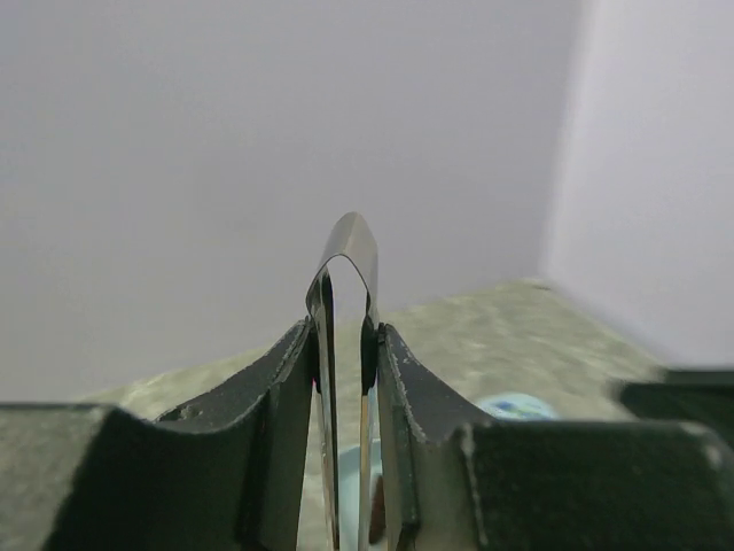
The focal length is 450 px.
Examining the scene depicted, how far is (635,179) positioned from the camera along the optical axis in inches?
25.82

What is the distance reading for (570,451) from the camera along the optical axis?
3.2 centimetres

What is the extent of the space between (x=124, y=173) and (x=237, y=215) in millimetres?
142

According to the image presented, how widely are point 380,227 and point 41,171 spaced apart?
43.6 cm

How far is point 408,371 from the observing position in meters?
0.100

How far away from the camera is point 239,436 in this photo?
6.1cm

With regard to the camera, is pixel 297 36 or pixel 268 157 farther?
pixel 268 157

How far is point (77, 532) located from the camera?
0.033m

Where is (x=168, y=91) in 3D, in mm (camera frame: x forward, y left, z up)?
(505, 224, 212)

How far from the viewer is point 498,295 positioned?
81.3cm

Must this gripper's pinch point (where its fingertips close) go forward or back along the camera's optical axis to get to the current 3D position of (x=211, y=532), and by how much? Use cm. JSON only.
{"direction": "back", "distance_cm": 9.0}

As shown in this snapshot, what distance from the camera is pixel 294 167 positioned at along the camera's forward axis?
0.603 m

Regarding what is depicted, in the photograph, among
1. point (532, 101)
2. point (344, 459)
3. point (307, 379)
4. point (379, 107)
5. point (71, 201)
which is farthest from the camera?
point (532, 101)

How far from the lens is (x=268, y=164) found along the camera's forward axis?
1.928 feet

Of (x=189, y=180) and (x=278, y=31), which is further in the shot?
(x=189, y=180)

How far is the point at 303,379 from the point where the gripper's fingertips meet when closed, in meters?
0.035

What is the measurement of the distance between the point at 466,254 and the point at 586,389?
0.985 ft

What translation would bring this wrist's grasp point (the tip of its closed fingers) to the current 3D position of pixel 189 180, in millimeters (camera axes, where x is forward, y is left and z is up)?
(408, 213, 139)

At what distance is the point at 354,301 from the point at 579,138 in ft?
1.491

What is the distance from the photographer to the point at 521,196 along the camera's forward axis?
79.1 cm

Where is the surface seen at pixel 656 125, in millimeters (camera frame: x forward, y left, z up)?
(611, -400, 210)

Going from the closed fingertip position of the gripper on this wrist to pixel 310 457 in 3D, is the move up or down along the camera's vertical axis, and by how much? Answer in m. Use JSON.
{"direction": "down", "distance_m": 0.185}

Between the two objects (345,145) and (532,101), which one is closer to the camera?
(345,145)

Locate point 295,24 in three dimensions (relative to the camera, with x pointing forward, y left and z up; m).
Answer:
(0.527, 0.083, 0.300)

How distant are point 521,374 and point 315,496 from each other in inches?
12.80

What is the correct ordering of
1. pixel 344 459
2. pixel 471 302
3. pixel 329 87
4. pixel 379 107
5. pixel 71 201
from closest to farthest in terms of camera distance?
1. pixel 344 459
2. pixel 71 201
3. pixel 329 87
4. pixel 379 107
5. pixel 471 302

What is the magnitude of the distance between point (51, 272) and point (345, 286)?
0.392 m
